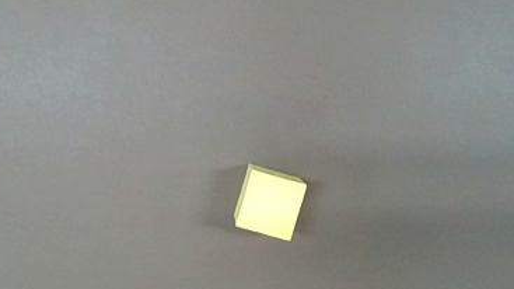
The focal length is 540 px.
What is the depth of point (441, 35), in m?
0.617
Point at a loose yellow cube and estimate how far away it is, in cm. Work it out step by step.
Position in the image: (271, 202)
Edges: (261, 233), (278, 171)
Span in the image = √((278 - 261)² + (233 - 171)²) = 64 px
True span ≈ 6.8 cm
Depth = focal length · true span / span in the image = 540 · 6.8 / 64 = 57.4 cm
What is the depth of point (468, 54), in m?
0.618
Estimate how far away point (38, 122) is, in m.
0.632
